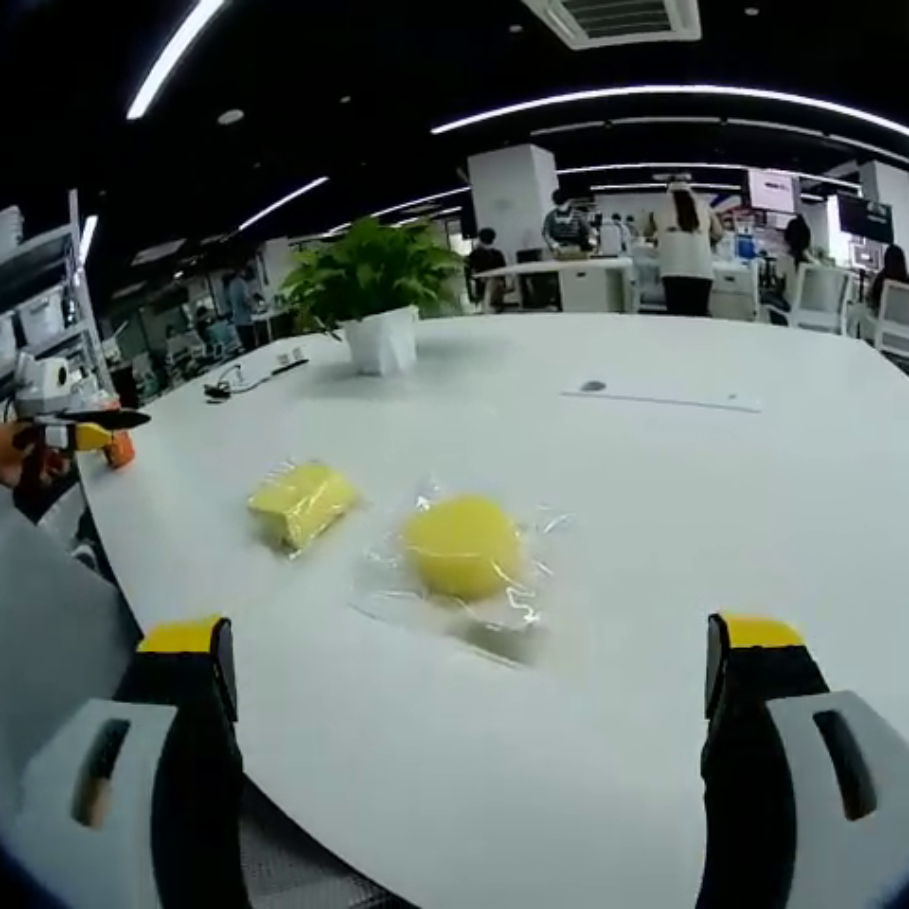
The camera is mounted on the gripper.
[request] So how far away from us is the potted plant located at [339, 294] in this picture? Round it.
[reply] Around 71 cm
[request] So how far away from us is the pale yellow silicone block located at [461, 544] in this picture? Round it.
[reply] Around 27 cm
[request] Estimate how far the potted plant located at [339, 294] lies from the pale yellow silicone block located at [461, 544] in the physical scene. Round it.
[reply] Around 63 cm
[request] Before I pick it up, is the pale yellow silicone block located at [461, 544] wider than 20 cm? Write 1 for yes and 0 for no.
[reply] 0
